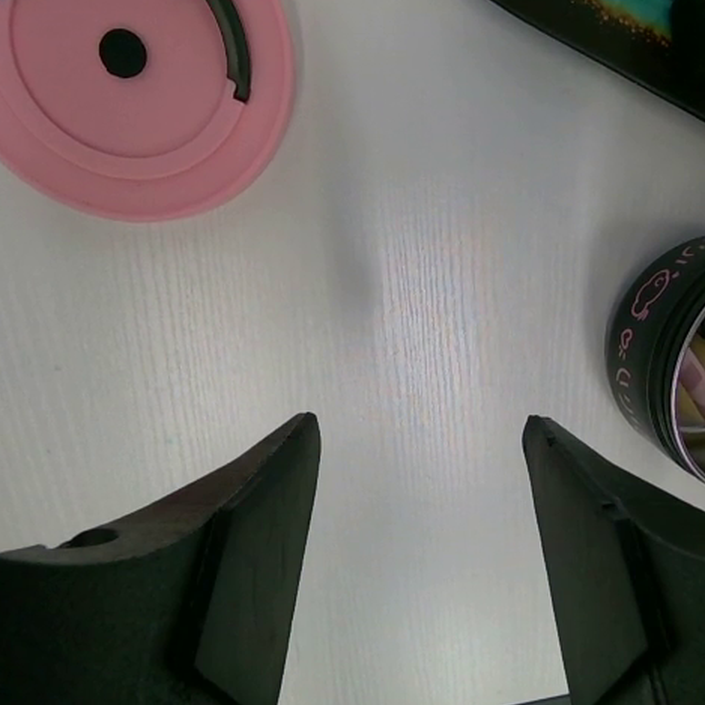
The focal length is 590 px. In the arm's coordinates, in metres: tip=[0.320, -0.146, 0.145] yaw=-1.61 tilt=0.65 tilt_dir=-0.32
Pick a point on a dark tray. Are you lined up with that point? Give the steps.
Dark tray: pixel (657, 80)
Going straight down, the gripper lands at: (370, 328)
Offset right in the picture ≈ 0.122 m
Offset up in the picture ≈ 0.111 m
Picture right, in the arm's axes = (cos(yaw), sin(yaw)) = (cos(-1.61), sin(-1.61)) = (-0.039, -0.999)
Picture up, in the arm's axes = (-sin(yaw), cos(yaw)) = (0.999, -0.039)
Move = offset right × picture right + offset up × picture up = 0.122 × (-0.039, -0.999) + 0.111 × (0.999, -0.039) = (0.106, -0.126) m
Goal = tip + move = (0.320, -0.146) + (0.106, -0.126) = (0.426, -0.272) m
Length of the move = √(0.106² + (-0.126)²) = 0.165 m
Lined up (within 0.02 m)? 0.165 ≥ 0.02, so no
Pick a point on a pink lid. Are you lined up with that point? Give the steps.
Pink lid: pixel (116, 110)
Going straight down, the gripper lands at: (370, 328)
Offset right in the picture ≈ -0.097 m
Offset up in the picture ≈ 0.090 m
Picture right, in the arm's axes = (cos(yaw), sin(yaw)) = (cos(-1.61), sin(-1.61)) = (-0.039, -0.999)
Picture up, in the arm's axes = (-sin(yaw), cos(yaw)) = (0.999, -0.039)
Move = offset right × picture right + offset up × picture up = -0.097 × (-0.039, -0.999) + 0.090 × (0.999, -0.039) = (0.094, 0.093) m
Goal = tip + move = (0.320, -0.146) + (0.094, 0.093) = (0.414, -0.053) m
Length of the move = √(0.094² + 0.093²) = 0.132 m
Lined up (within 0.02 m)? 0.132 ≥ 0.02, so no
